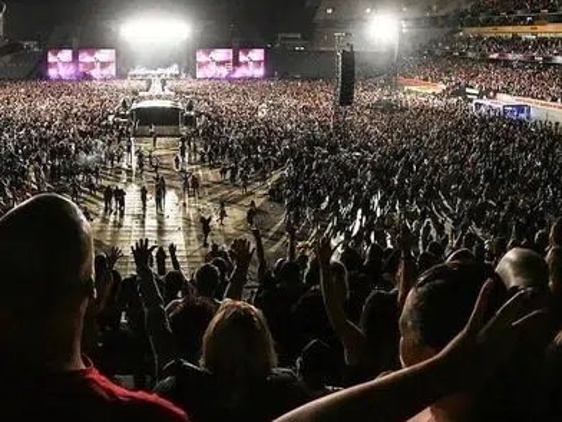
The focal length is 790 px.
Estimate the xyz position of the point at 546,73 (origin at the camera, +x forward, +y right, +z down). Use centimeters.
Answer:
(5240, 1672, -872)

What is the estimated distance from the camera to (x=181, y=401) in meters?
3.17

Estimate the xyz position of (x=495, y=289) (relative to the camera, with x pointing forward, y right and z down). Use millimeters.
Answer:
(2326, 596, 218)

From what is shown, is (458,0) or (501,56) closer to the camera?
(501,56)

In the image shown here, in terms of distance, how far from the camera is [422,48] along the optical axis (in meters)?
78.1

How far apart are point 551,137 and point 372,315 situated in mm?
25647

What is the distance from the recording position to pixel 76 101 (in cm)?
4994

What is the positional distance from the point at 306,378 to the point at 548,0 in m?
59.9

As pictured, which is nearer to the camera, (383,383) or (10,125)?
(383,383)

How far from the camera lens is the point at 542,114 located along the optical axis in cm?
4401

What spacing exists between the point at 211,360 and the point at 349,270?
5684 millimetres

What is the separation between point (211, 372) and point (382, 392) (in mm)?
1680

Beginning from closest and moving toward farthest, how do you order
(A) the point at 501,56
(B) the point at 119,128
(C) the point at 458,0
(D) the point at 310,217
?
(D) the point at 310,217 → (B) the point at 119,128 → (A) the point at 501,56 → (C) the point at 458,0

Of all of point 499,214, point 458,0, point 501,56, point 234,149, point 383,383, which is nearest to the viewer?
point 383,383

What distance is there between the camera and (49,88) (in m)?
59.1

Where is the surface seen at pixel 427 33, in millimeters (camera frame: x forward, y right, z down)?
(78789, 14148, -17233)

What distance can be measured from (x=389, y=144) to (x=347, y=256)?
20.5 meters

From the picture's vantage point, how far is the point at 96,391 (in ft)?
5.54

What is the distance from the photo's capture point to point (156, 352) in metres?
4.41

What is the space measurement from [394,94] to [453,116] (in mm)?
22402

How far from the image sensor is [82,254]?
1769 millimetres

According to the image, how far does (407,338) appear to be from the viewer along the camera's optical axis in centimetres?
222

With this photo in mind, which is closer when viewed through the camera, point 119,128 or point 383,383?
point 383,383
